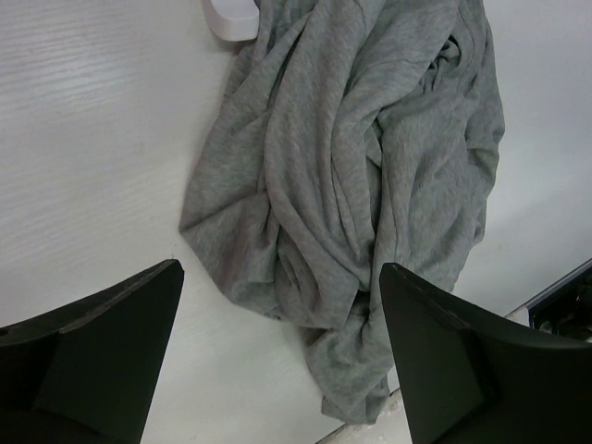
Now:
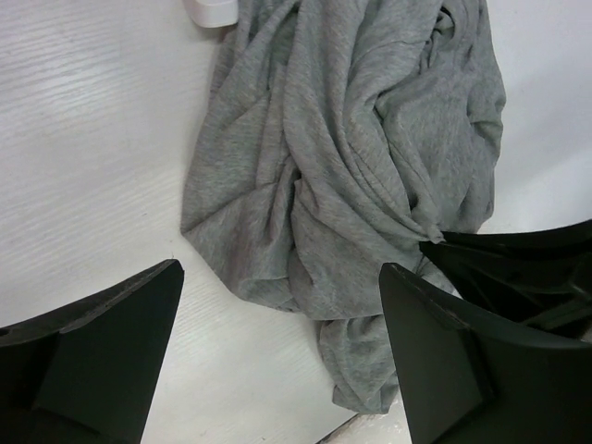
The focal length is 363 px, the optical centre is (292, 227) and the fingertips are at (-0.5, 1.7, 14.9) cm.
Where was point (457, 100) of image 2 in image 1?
[457, 120]
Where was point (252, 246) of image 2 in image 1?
[249, 248]
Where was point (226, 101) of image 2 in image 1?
[238, 106]
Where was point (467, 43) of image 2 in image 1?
[472, 72]
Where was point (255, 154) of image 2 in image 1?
[260, 160]
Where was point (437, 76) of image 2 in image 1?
[440, 96]
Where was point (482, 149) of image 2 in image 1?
[475, 176]
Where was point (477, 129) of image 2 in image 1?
[473, 157]
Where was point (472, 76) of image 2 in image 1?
[474, 102]
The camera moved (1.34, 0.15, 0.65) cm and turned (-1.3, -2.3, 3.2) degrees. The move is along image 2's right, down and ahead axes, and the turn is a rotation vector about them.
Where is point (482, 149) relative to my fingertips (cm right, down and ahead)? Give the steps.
In image 1: (475, 176)
Lens distortion: small
Without the rotation = (475, 176) rotated by (1.3, 2.3, -3.2) degrees = (491, 156)
Disparity in x = 491 - 482 = 9 px, too small to triangulate
Depth by eye ≈ 30.1 cm
Right of the camera ≈ 15.9 cm
Down from the camera ≈ -6.6 cm
From the fingertips = (right, down, depth) - fingertips = (15.9, -6.6, 30.1) - (-0.5, 1.7, 14.9) = (16.4, -8.3, 15.2) cm
If I closed now, would that point be between the fingertips? no
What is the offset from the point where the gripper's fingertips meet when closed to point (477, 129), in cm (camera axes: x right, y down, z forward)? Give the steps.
In image 1: (473, 157)
Lens distortion: small, but the shift is too small to rely on once the turn is undone
Depth by eye ≈ 30.2 cm
Right of the camera ≈ 15.6 cm
Down from the camera ≈ -8.2 cm
From the fingertips = (right, down, depth) - fingertips = (15.6, -8.2, 30.2) - (-0.5, 1.7, 14.9) = (16.1, -9.9, 15.3) cm
If I closed now, would that point be between the fingertips? no
